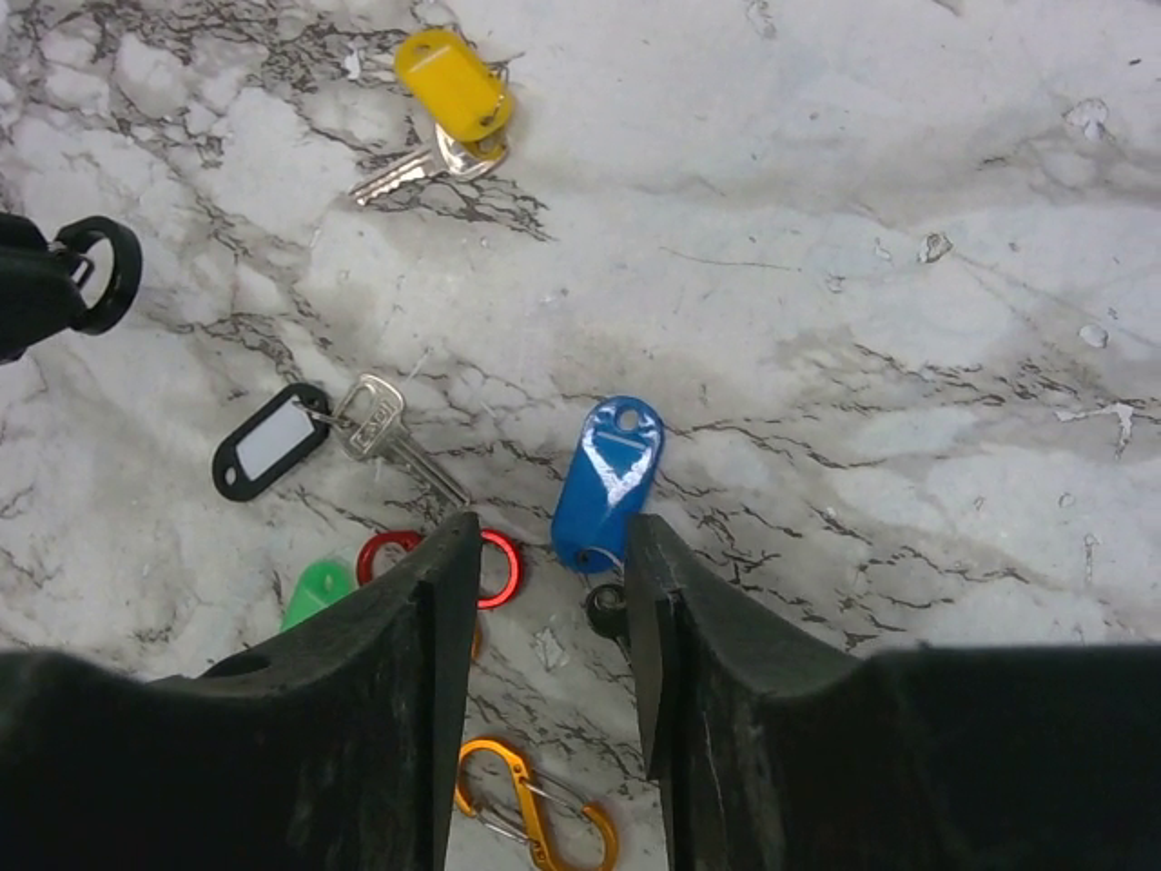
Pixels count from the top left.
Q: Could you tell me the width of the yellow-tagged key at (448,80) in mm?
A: Approximately 21 millimetres
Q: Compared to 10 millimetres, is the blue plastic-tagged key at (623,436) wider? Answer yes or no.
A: Yes
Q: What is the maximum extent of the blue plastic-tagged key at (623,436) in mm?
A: Approximately 48 millimetres
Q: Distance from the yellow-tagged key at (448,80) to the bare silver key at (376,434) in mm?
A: Approximately 107 millimetres
